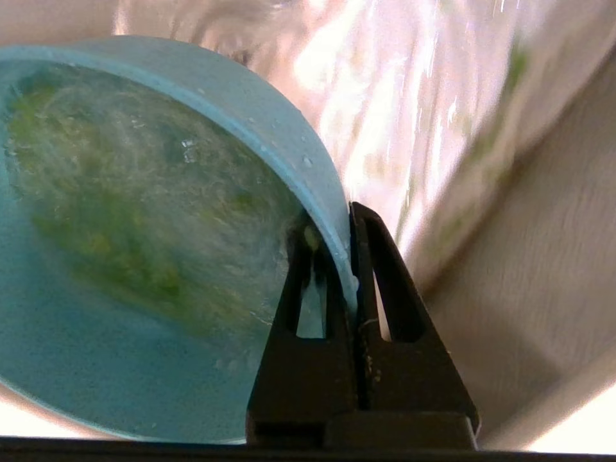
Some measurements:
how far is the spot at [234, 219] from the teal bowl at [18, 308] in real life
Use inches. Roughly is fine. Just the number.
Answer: 3
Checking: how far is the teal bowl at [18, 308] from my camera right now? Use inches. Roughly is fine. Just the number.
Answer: 6
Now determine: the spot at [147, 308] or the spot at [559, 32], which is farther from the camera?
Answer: spot at [559, 32]
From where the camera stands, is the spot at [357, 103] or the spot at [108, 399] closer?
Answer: spot at [108, 399]
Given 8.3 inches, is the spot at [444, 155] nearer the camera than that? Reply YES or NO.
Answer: NO.
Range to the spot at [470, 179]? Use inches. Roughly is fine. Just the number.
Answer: 15
